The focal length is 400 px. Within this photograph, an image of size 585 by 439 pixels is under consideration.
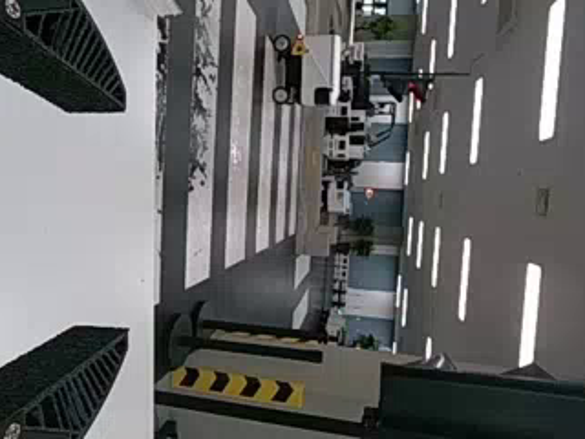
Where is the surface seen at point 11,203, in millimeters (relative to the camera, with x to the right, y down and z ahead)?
(-255, -14, 347)

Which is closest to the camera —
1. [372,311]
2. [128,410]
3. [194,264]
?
[128,410]

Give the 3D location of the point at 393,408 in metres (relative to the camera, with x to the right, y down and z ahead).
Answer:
(0.367, 0.690, 1.459)

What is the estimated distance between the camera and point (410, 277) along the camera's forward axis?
11306mm

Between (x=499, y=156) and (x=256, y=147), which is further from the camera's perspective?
(x=499, y=156)

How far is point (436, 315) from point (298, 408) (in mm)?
6353

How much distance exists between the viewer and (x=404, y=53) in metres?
12.40

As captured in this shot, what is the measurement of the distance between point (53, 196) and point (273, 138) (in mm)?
4225

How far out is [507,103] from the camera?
4.87 m

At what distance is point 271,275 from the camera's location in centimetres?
493.0

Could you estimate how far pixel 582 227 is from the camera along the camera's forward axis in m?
3.07

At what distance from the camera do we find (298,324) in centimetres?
756.0

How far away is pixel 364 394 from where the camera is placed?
2.25 meters

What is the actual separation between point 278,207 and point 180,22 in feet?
10.05

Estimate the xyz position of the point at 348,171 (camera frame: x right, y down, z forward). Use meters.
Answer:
(1.448, -1.273, 10.520)

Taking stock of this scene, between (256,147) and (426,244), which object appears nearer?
(256,147)

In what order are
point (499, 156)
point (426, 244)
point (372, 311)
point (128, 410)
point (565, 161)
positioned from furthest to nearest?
point (372, 311) → point (426, 244) → point (499, 156) → point (565, 161) → point (128, 410)

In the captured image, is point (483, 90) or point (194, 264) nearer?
point (194, 264)

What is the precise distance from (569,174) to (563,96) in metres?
0.73

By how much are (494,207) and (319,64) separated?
2804 mm

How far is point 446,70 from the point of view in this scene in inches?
328.03

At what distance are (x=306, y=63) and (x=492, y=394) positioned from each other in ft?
12.02

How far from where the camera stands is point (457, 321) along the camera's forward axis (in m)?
6.30
